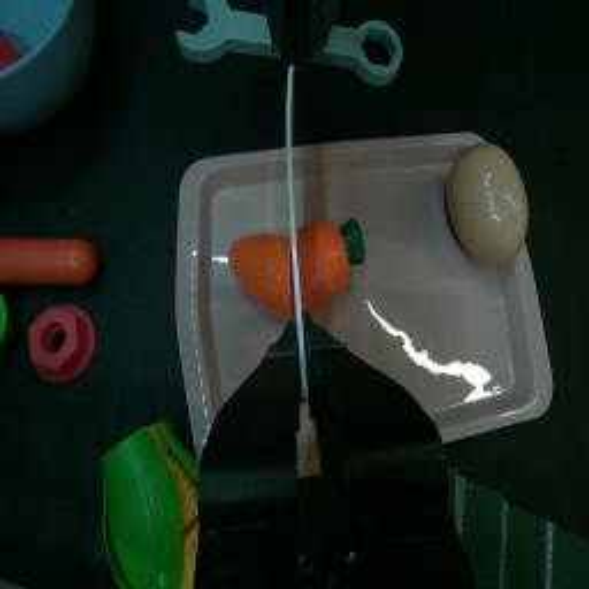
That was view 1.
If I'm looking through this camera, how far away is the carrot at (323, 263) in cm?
18.4
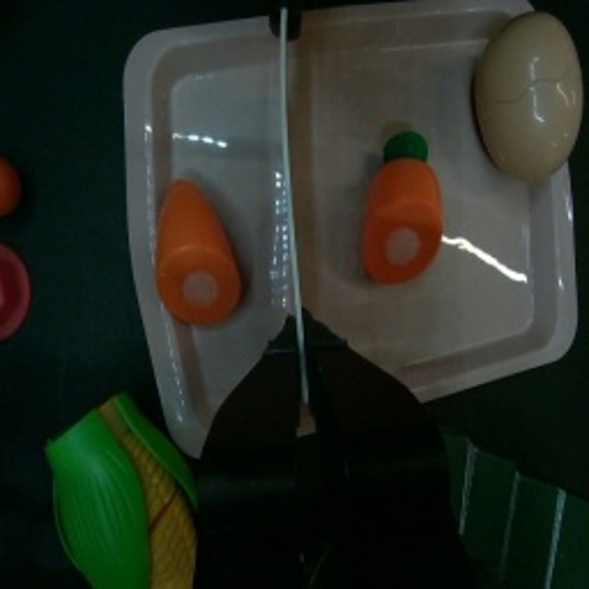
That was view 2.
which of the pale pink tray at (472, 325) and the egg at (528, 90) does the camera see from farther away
pale pink tray
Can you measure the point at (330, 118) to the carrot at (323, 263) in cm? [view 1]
10.3
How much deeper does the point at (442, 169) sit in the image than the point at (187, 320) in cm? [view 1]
4.6
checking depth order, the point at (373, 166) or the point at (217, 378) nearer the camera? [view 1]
point at (217, 378)
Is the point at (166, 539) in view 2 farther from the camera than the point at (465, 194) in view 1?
No.
